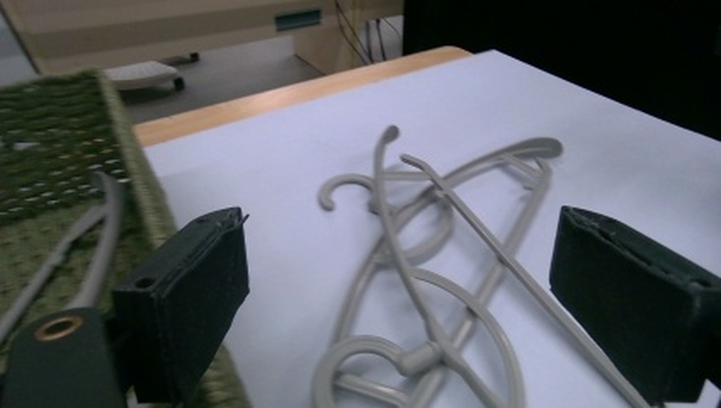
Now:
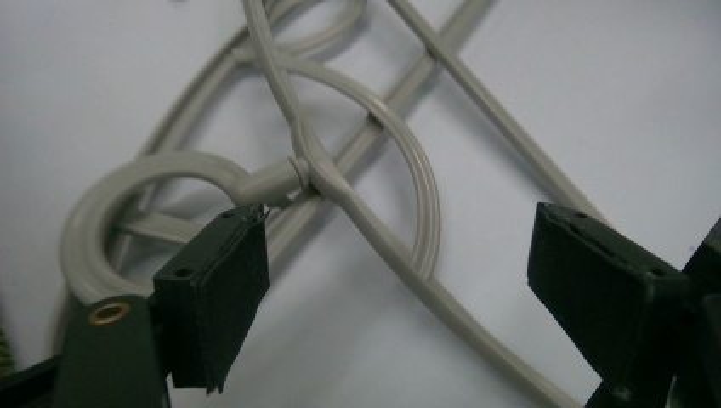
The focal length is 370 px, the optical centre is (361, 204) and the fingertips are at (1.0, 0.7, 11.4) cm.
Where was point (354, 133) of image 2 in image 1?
[459, 320]
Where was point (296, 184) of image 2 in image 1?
[434, 359]
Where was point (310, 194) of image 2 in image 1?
[438, 364]
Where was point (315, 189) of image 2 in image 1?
[443, 362]
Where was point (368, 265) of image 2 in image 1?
out of view
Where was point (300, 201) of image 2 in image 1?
[433, 369]
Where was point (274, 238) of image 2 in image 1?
[421, 395]
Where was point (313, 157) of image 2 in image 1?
[441, 340]
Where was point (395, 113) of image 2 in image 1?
[482, 305]
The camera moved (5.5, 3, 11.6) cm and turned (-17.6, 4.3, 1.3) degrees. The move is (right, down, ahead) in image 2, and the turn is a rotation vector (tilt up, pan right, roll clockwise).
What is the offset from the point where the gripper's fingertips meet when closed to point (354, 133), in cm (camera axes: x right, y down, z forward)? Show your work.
Match in image 1: (459, 320)
Lens distortion: small
Without the rotation = (459, 320) rotated by (17.6, -4.3, -1.3) degrees = (427, 200)
Disparity in x = 427 − 354 = 73 px
Pixels from centre = 427 − 361 = 66 px
Depth = (focal length × move right − pixels from centre × move ahead) / disparity = (370 × 5.5 − 66 × 11.6) / 73 = (2035 − 765.6) / 73 = 1269.4 / 73 = 17.4 cm
Right of the camera = (x − centre x) × depth / focal length = (354 − 361) × 17.4 / 370 = -0.3 cm
Down from the camera = (y − centre y) × depth / focal length = (133 − 204) × 17.4 / 370 = -3.3 cm
From the fingertips = (right, down, depth) − fingertips = (-0.3, -3.3, 17.4) − (1.0, 0.7, 11.4) = (-1.3, -4.0, 6.0) cm
Would the fingertips close on that exact spot? no
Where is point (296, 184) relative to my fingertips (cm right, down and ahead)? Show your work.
Match in image 1: (434, 359)
Lens distortion: small
Without the rotation = (434, 359) rotated by (17.6, -4.3, -1.3) degrees = (403, 235)
Disparity in x = 403 − 296 = 107 px
Pixels from centre = 403 − 361 = 42 px
Depth = (focal length × move right − pixels from centre × move ahead) / disparity = (370 × 5.5 − 42 × 11.6) / 107 = (2035 − 487.2) / 107 = 1547.8 / 107 = 14.5 cm
Right of the camera = (x − centre x) × depth / focal length = (296 − 361) × 14.5 / 370 = -2.5 cm
Down from the camera = (y − centre y) × depth / focal length = (184 − 204) × 14.5 / 370 = -0.8 cm
From the fingertips = (right, down, depth) − fingertips = (-2.5, -0.8, 14.5) − (1.0, 0.7, 11.4) = (-3.5, -1.5, 3.1) cm
Would the fingertips close on that exact spot? no
